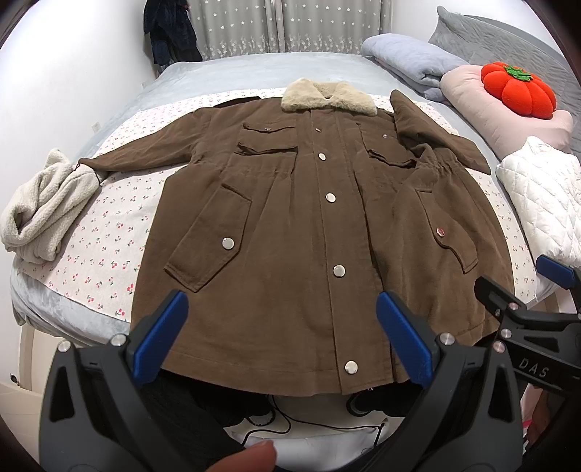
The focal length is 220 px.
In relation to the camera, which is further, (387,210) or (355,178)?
(355,178)

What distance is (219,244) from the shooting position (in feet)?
0.920

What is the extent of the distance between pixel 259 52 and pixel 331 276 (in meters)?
2.476

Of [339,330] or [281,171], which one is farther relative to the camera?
[281,171]

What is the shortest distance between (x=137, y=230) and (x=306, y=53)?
148.8 cm

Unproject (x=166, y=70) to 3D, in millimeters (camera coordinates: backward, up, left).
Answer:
(-1093, 1096, 793)

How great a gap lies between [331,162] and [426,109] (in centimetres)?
58.5

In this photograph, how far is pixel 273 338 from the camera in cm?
21.6

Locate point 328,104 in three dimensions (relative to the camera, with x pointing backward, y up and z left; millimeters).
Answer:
(-508, 326, -120)

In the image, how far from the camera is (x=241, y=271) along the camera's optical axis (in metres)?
0.265

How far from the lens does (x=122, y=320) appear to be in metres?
0.230

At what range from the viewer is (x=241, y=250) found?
28.3 centimetres

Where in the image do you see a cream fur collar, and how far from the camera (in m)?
(304, 98), 0.500 m

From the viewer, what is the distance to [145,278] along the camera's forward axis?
0.234 m

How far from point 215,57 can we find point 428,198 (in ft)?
8.236

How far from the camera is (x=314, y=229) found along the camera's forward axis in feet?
0.957

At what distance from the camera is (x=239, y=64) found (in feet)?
3.282

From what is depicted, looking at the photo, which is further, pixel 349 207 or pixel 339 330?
pixel 349 207
